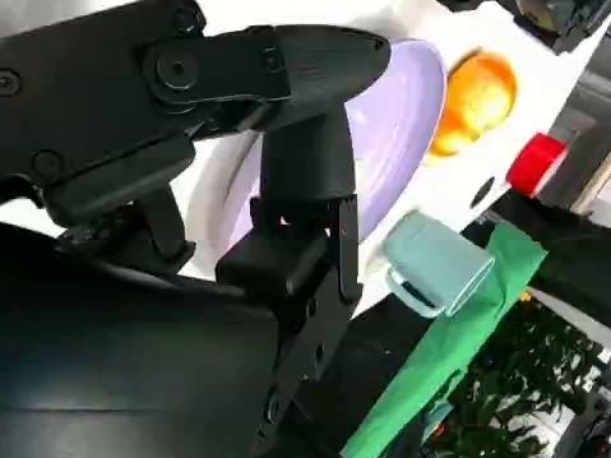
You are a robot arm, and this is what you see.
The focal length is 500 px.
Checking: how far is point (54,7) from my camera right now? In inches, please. Around 5.4 in.
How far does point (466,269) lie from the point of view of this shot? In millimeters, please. Around 498 mm.
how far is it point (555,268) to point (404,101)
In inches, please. Around 50.9 in.
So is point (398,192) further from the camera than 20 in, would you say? No.
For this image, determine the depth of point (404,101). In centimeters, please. Around 35.2 cm.
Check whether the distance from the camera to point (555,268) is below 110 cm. No.
